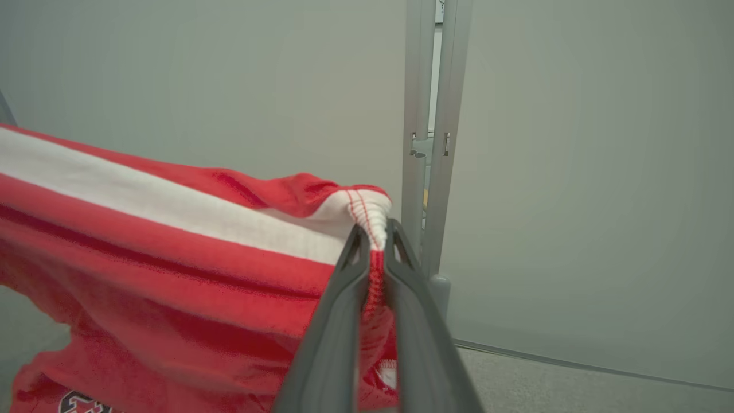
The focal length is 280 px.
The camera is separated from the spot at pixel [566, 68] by 35.7cm.
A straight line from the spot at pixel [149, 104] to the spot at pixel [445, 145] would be 53.9cm long.
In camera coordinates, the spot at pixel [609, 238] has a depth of 42.3cm.
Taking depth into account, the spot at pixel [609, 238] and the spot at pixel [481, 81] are 30.9cm apart.
